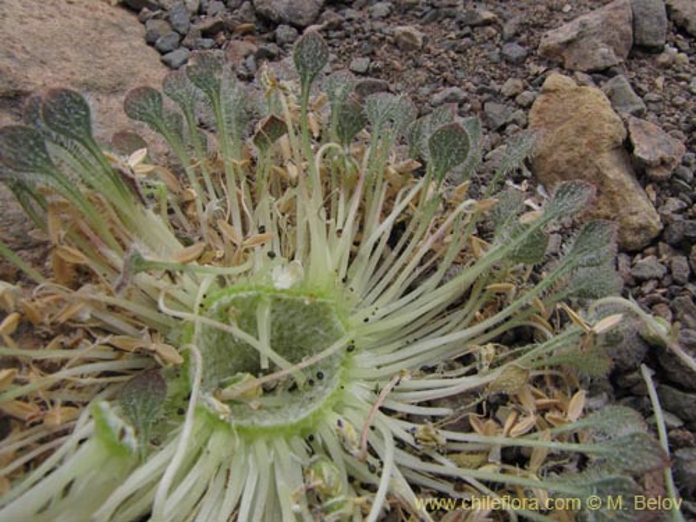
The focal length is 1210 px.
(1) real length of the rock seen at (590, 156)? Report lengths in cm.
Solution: 5.7
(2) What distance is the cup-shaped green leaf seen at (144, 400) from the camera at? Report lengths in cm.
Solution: 27.2
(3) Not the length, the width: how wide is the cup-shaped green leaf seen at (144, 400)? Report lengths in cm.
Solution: 0.9
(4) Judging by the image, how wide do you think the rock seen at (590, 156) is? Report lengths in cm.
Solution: 2.8
